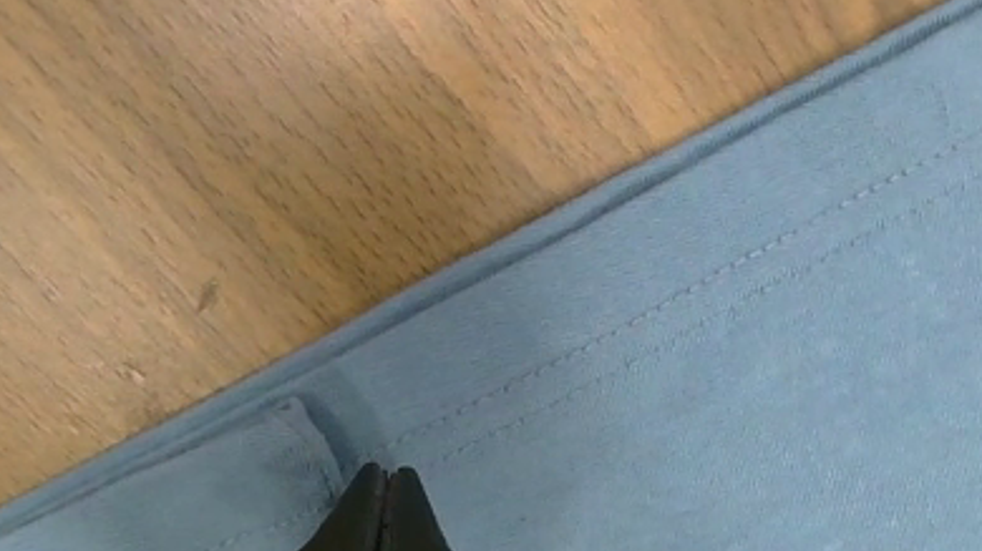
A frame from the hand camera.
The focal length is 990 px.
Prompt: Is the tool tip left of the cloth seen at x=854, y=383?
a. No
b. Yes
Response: b.

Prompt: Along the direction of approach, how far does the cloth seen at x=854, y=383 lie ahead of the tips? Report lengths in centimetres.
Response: 2.0 cm

